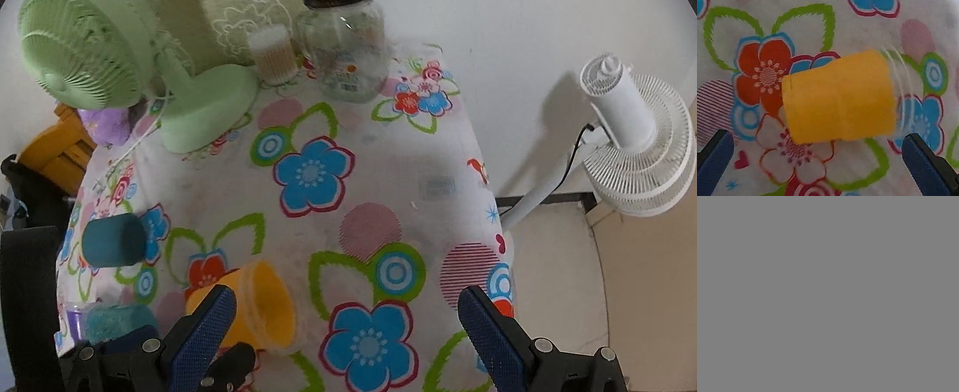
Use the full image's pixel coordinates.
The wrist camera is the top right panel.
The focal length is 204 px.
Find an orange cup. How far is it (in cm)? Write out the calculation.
Pixel: (838, 96)
Opposite edges: (783, 106), (895, 90)
Size in the image = √((895 - 783)² + (106 - 90)²) = 113 px
Real size ≈ 7.1 cm
Distance from the camera = focal length × real size / size in the image = 204 × 7.1 / 113 = 12.8 cm
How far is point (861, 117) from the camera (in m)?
0.123
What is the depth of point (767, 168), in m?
0.159
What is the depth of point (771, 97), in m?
0.173
